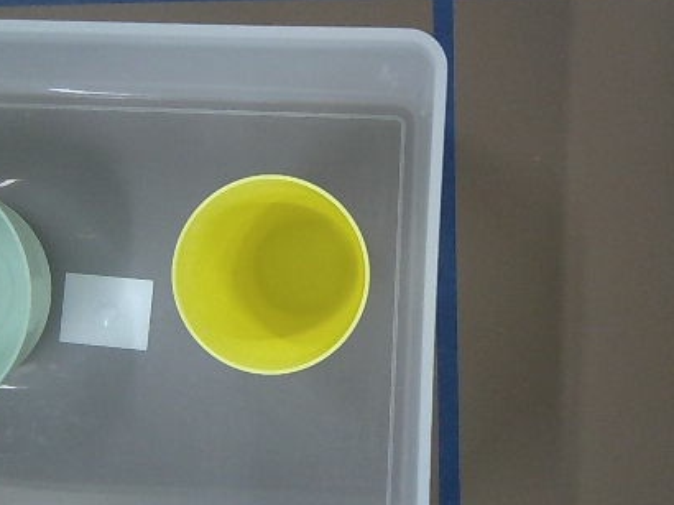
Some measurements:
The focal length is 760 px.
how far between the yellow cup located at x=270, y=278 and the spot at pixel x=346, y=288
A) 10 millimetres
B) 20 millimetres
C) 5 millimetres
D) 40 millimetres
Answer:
D
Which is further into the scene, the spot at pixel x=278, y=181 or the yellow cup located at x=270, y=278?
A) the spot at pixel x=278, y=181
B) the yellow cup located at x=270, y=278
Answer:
B
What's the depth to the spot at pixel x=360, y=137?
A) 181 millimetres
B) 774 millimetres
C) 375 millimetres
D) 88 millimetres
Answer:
C
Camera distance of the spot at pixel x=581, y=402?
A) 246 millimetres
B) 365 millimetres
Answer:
B
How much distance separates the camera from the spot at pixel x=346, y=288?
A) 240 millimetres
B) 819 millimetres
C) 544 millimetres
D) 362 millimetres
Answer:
D
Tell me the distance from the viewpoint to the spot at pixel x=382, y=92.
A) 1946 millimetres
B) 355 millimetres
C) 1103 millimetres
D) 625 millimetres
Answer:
B
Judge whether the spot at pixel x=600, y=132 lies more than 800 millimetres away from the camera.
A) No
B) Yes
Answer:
A
